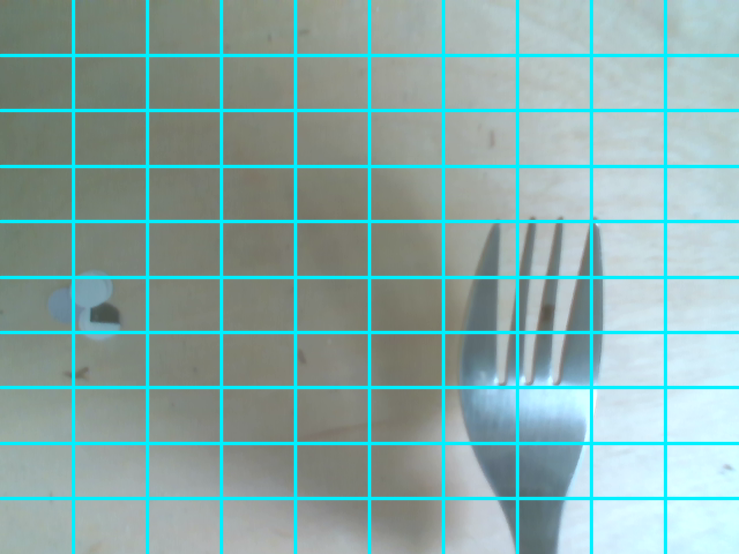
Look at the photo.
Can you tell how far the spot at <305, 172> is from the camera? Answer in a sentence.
The scene depth at the spot at <305, 172> is 161 mm.
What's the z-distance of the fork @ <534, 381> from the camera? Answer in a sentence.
From the viewpoint of this photo, the fork @ <534, 381> is 144 mm away.
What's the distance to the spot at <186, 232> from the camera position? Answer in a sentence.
Looking through the camera, the spot at <186, 232> is about 160 mm away.
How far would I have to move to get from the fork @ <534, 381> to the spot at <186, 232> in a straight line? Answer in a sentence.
The 3D distance between the fork @ <534, 381> and the spot at <186, 232> comes to 83 mm.
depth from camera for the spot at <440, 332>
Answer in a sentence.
The camera is separated from the spot at <440, 332> by 165 mm.
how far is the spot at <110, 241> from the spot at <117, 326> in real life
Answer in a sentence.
Taking depth into account, the spot at <117, 326> and the spot at <110, 241> are 19 mm apart.
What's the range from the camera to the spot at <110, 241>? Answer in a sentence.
Measured from the camera, the spot at <110, 241> is 158 mm away.
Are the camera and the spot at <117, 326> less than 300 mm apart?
Yes.
